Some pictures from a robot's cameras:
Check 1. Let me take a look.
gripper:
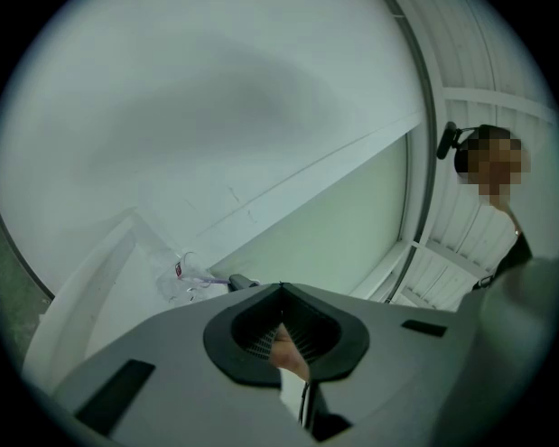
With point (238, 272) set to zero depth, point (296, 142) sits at -297 millimetres.
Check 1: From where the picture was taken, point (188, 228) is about 279 millimetres away.
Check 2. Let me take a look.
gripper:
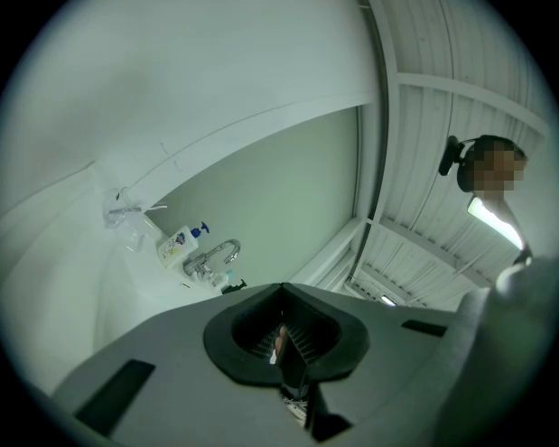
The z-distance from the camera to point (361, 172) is 1338 millimetres.
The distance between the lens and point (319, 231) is 1454 millimetres.
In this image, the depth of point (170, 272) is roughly 377 millimetres.
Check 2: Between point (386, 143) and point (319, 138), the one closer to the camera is point (319, 138).
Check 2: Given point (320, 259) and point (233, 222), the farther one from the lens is point (320, 259).
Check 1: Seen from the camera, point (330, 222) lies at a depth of 733 millimetres.
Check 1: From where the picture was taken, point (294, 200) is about 373 millimetres away.
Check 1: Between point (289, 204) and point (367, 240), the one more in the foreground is point (289, 204).
